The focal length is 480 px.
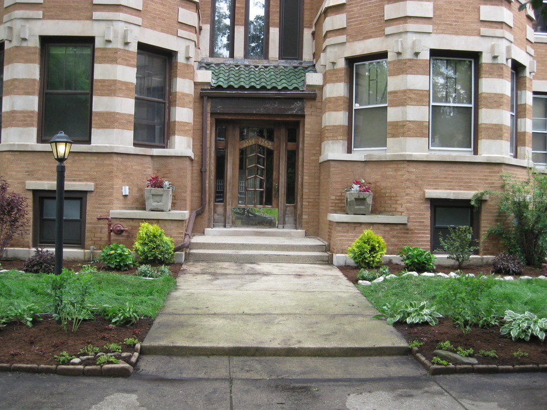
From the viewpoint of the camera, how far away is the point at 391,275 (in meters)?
8.34

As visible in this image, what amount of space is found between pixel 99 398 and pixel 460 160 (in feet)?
26.8

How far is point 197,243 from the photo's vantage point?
32.9 feet

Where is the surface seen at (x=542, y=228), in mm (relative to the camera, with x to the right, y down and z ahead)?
(5148, 450, 9273)

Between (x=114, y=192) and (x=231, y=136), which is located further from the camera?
(x=231, y=136)

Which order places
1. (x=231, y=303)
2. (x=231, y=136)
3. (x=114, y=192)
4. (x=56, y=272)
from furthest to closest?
(x=231, y=136), (x=114, y=192), (x=231, y=303), (x=56, y=272)

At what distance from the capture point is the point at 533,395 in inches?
170

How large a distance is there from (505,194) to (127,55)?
8094 millimetres

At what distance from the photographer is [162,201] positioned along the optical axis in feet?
31.5

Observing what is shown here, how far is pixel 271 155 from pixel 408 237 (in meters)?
3.90

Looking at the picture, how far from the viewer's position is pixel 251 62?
12195 mm

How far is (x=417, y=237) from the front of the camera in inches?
384

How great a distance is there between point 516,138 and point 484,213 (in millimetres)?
2466

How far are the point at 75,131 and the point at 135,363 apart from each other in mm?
6426

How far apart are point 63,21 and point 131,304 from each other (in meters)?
6.53

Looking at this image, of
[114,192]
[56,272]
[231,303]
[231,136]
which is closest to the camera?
[56,272]

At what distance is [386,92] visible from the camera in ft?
33.8

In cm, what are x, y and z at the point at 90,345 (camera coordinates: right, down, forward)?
(-187, 143, 494)

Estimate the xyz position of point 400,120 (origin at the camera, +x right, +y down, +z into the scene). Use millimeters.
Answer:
(2590, -1721, 9891)

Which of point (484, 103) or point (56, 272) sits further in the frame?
point (484, 103)

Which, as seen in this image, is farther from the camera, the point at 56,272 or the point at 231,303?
the point at 231,303

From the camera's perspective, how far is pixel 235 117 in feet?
37.3

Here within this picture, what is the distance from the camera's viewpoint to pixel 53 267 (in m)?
8.15
